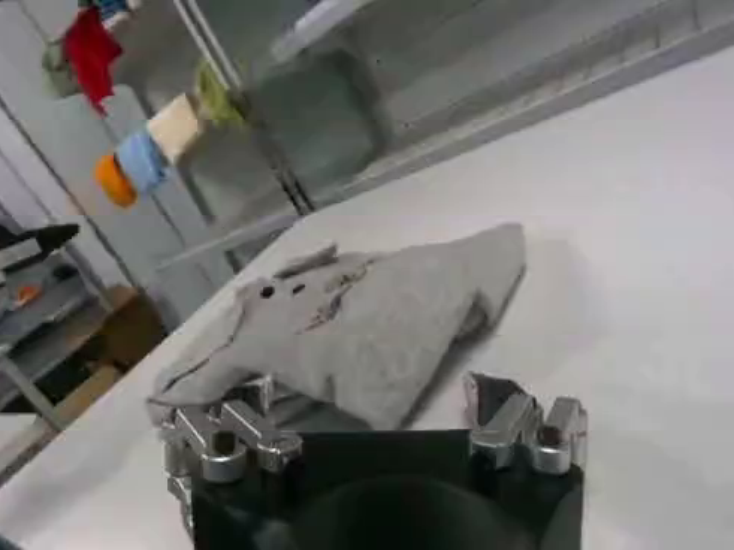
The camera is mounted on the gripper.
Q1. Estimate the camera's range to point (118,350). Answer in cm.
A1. ~289.5 cm

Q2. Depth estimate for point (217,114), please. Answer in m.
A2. ~1.268 m

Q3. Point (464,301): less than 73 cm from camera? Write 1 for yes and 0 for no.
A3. 1

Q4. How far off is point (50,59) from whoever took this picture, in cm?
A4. ~157.2 cm

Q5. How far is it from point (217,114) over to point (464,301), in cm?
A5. ~115.3 cm

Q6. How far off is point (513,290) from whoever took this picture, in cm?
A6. ~31.1 cm

